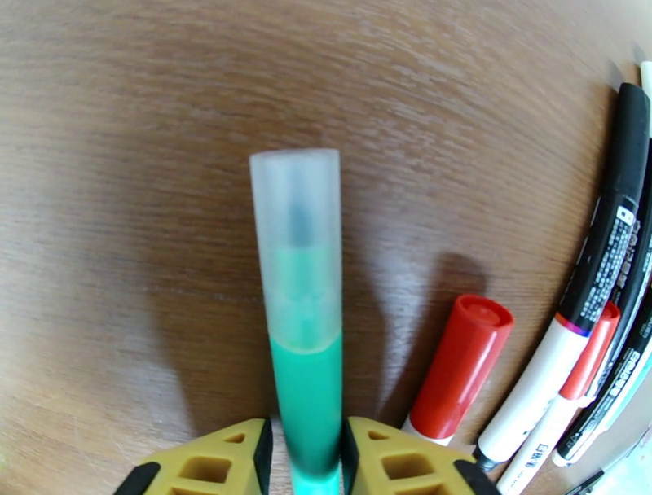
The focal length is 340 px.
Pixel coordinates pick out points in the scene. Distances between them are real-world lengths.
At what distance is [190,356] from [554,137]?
108 mm

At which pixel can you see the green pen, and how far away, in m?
(302, 383), 0.067 m

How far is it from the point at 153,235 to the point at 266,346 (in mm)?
36

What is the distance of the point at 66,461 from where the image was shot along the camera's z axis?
9.1 centimetres

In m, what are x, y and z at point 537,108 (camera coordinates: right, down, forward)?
(0.057, -0.037, 0.064)

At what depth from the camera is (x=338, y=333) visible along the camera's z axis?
6.6cm

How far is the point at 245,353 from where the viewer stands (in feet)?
0.256

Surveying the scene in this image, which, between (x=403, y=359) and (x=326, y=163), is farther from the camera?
(x=403, y=359)

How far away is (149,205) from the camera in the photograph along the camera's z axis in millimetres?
63

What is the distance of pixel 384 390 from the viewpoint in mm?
88

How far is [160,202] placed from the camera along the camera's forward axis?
6.3cm

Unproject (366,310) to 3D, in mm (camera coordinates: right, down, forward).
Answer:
(13, 12, 78)

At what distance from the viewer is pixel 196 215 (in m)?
0.065

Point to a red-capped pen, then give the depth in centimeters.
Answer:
[456,365], 7.2 centimeters

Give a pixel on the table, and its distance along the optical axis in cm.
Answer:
(147,163), 6.0 cm

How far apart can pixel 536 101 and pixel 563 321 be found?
6.4cm

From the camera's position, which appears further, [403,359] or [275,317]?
[403,359]

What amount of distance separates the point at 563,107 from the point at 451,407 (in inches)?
3.33

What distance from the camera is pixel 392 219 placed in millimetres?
70
